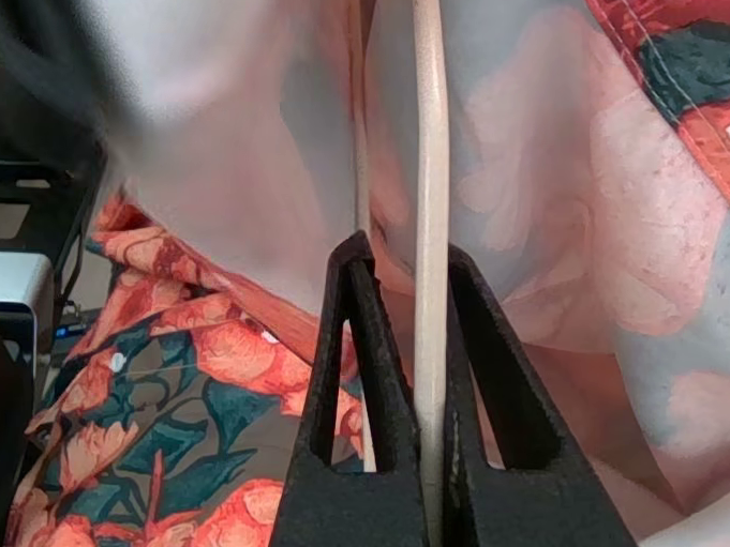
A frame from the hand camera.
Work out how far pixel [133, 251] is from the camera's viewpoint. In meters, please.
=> 0.520 meters
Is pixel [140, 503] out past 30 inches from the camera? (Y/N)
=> N
